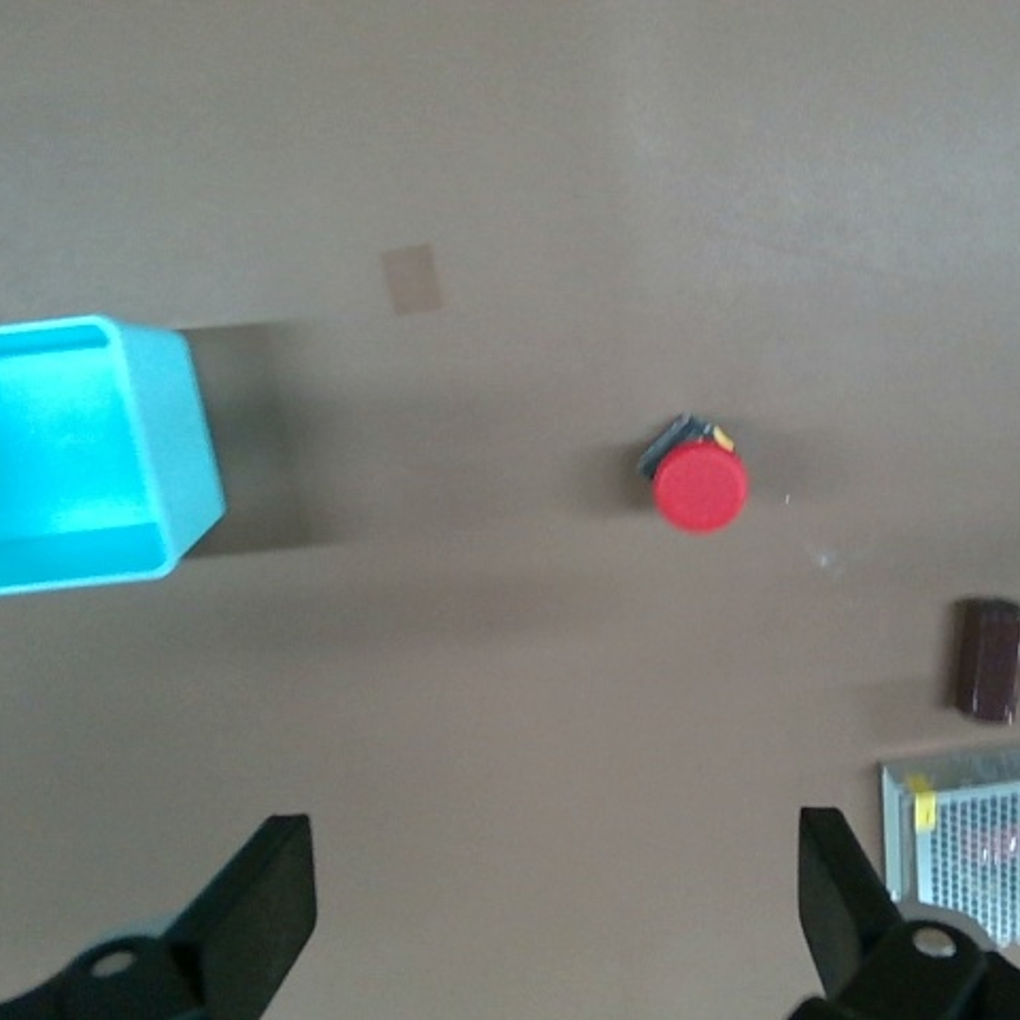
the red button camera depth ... 33 cm
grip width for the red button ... 4 cm
